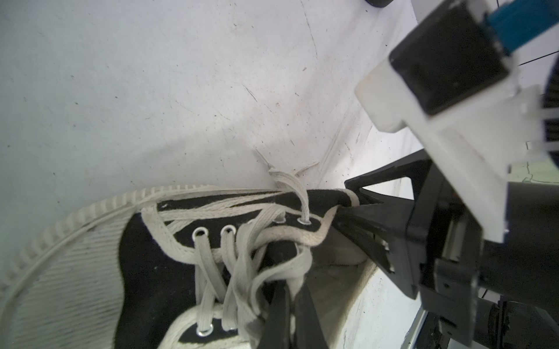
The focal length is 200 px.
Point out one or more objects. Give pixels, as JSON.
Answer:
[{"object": "laces", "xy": [242, 242]}, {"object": "pale insole", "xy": [343, 255]}]

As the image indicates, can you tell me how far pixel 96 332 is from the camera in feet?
0.34

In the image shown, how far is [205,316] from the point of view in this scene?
0.329 feet

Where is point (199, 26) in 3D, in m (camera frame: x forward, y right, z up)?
(0.158, -0.071, 0.112)

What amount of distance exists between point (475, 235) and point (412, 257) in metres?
0.03

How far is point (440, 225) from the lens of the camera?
10.4cm

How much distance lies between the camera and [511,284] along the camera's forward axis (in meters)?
0.09

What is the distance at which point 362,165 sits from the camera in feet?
0.84

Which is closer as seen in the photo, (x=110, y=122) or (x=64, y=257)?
(x=64, y=257)

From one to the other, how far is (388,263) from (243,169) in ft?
0.43

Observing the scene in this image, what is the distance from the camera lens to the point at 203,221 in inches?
4.48

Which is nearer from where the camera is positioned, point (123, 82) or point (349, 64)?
point (123, 82)

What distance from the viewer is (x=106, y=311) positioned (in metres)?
0.11

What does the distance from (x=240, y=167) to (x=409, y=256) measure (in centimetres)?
13.2

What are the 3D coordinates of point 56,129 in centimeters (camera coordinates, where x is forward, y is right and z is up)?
(11.3, -13.4, 2.5)

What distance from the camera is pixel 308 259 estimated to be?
88mm

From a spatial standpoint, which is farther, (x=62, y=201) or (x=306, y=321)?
(x=62, y=201)

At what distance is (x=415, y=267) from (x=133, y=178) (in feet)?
0.59
